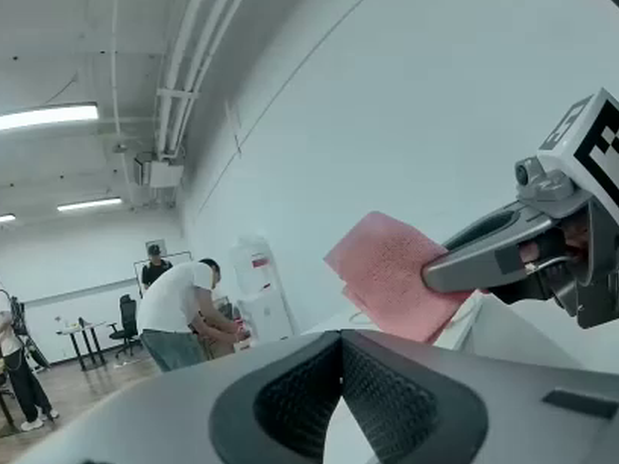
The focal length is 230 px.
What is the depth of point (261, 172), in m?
1.780
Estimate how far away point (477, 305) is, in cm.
67.5
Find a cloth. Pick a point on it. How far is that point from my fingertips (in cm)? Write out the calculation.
Where the fingertips would meet: pixel (351, 328), depth ≈ 11.0 cm
Cloth: pixel (383, 253), depth ≈ 19.0 cm
Forward = object depth − fingertip depth = 19.0 − 11.0 = 8.0 cm
Right of the fingertips ≈ 3.2 cm
Down from the fingertips ≈ -2.7 cm
Straight-line distance = √(forward² + right² + down²) = √(8.0² + 3.2² + (-2.7)²) = 9.0 cm
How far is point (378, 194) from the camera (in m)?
1.055
